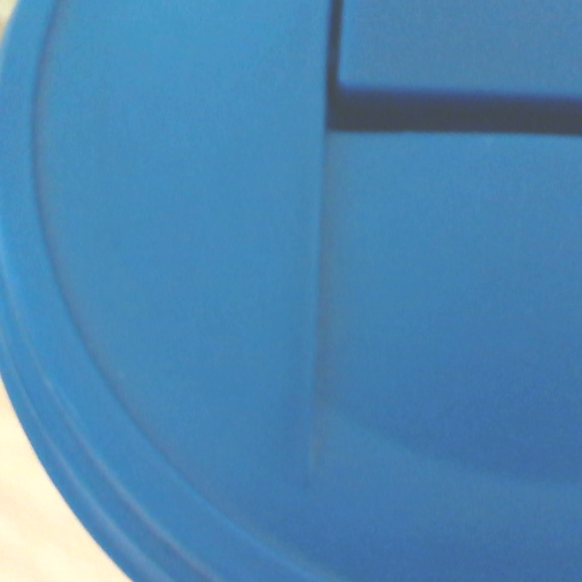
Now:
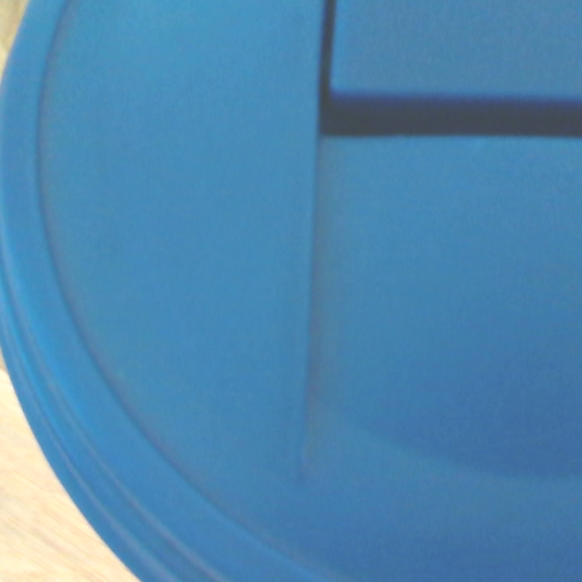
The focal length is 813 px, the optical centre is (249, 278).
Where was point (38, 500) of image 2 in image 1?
out of view
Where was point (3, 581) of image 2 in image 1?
out of view
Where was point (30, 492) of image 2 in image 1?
out of view
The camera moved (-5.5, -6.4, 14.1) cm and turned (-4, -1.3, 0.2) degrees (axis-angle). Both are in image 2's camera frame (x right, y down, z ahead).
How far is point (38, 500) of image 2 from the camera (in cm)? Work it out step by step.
Match in image 1: out of view, so can't triangulate
Estimated depth ≈ 29.0 cm
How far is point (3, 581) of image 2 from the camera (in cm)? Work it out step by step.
Match in image 1: out of view, so can't triangulate
Estimated depth ≈ 28.4 cm
